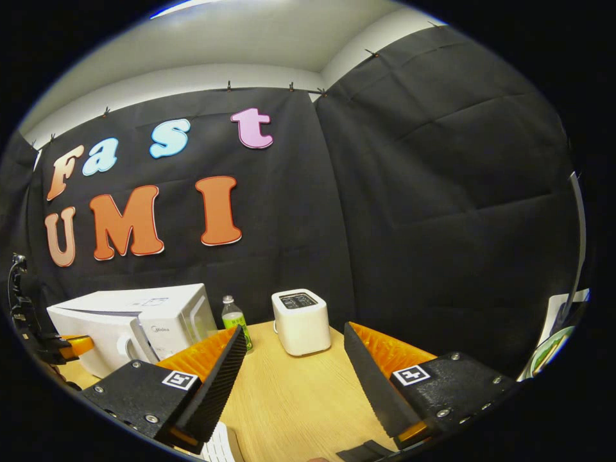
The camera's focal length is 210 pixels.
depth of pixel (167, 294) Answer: 35.8 cm
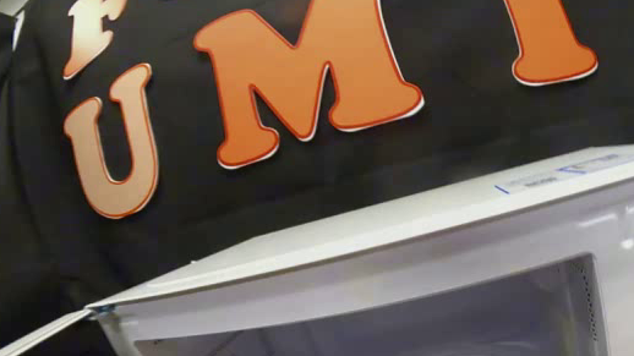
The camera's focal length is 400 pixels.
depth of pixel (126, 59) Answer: 71.5 cm
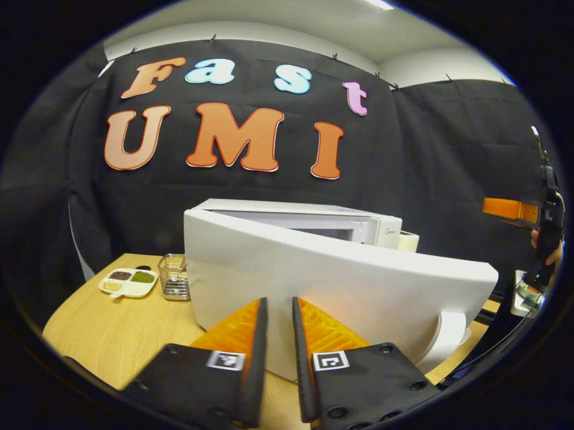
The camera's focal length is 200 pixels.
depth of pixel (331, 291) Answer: 12.7 cm
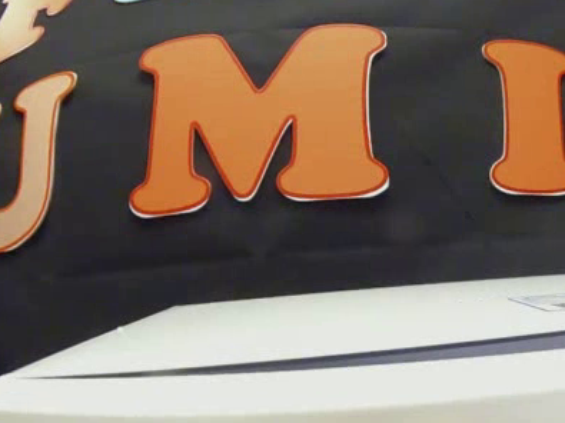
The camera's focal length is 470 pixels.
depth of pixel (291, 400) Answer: 11.9 cm
